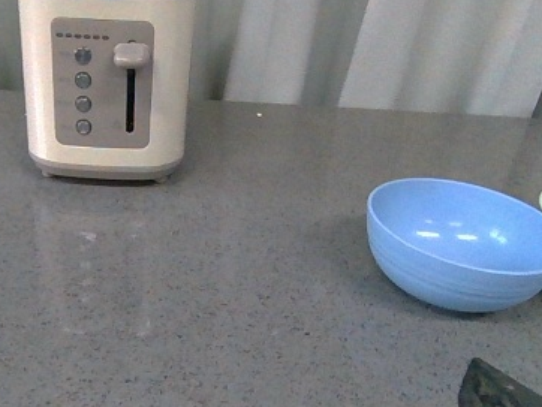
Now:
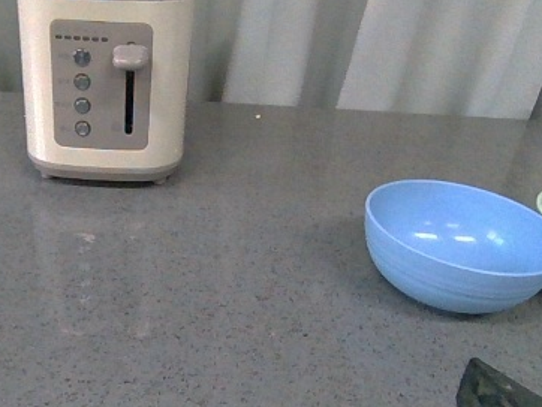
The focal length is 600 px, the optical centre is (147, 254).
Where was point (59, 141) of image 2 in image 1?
[60, 139]
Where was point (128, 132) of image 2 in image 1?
[129, 130]
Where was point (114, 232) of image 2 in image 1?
[115, 231]
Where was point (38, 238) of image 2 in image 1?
[39, 237]
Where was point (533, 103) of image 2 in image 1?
[535, 102]
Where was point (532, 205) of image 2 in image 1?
[534, 204]
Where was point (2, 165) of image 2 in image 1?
[3, 163]
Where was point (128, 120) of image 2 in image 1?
[129, 118]
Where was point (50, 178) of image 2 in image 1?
[51, 177]
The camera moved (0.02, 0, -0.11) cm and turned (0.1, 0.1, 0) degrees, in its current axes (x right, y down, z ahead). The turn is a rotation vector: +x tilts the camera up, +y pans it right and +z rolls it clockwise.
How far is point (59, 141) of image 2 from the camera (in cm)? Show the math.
Match in image 1: (60, 139)
Lens distortion: small
With the camera's turn undone = (60, 139) rotated by (-0.1, -0.1, 0) degrees = (59, 140)
Parallax in y = 140 - 141 = -1 px, too small to triangulate
Depth ≈ 53.4 cm
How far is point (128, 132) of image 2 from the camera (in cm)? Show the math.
Match in image 1: (129, 130)
Lens distortion: small
With the camera's turn undone = (129, 130) rotated by (-0.1, -0.1, 0) degrees = (128, 131)
Parallax in y = 131 - 132 = -1 px, too small to triangulate
Depth ≈ 52.7 cm
